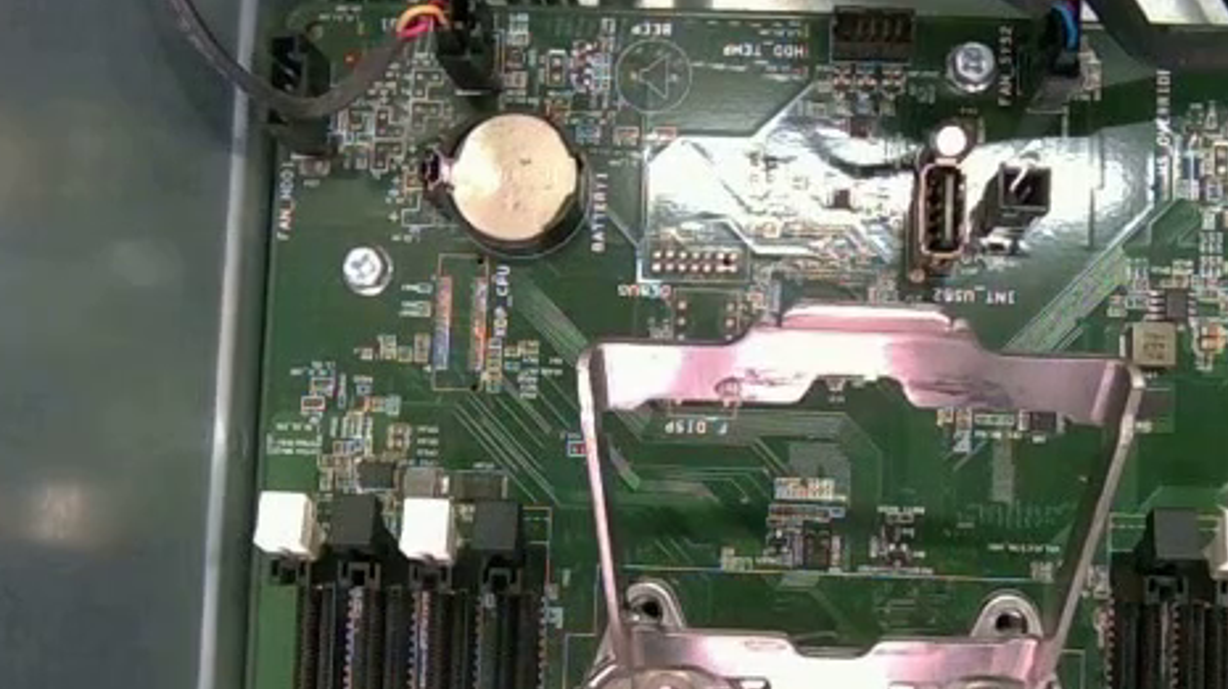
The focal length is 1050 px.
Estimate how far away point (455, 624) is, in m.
0.159
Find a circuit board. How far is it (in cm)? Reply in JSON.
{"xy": [1216, 230], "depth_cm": 16.4}
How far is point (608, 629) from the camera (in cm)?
16.2
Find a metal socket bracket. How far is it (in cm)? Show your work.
Location: (669, 679)
Endpoints: (608, 624), (1065, 638)
Apparent size = sqrt((1065 - 608)^2 + (638 - 624)^2) = 457 px
Actual size: about 7.0 cm
Depth = focal length * actual size / apparent size = 1050 * 7.0 / 457 = 16.1 cm
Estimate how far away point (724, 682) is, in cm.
15.7
